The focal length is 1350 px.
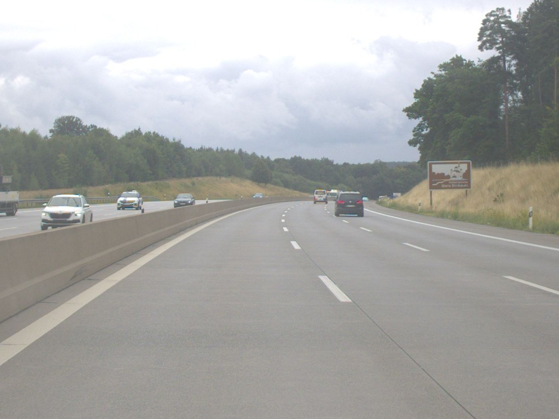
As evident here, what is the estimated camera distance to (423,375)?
11.4 m

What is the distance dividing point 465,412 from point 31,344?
5.39 m

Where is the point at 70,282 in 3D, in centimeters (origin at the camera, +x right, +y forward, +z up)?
(-316, 2043, -110)

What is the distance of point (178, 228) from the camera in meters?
45.3

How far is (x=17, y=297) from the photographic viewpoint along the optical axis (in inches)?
628

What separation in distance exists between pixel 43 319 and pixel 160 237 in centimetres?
2249

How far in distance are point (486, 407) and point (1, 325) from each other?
6.67 m

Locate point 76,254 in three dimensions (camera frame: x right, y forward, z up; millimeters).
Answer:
(-3265, 21770, -724)

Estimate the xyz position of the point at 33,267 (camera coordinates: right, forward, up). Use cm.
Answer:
(-322, 1769, -76)

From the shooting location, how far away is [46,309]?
56.7ft

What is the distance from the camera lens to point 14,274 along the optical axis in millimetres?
16117

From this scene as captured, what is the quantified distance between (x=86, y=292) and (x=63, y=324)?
183 inches

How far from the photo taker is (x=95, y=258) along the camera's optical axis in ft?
78.5

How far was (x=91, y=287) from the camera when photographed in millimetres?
21100

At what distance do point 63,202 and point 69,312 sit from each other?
42.3 m

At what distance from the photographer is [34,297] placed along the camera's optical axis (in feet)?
55.7

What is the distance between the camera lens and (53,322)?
51.2ft
